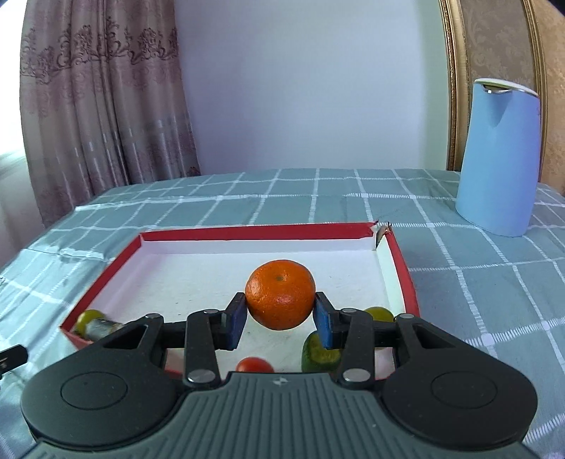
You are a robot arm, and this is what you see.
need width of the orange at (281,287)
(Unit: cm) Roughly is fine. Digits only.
3
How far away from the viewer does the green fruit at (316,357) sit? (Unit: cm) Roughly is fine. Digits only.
16
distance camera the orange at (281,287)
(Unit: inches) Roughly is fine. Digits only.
5
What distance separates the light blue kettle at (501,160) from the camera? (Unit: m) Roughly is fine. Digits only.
0.26
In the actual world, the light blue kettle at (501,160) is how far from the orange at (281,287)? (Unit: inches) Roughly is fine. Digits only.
14
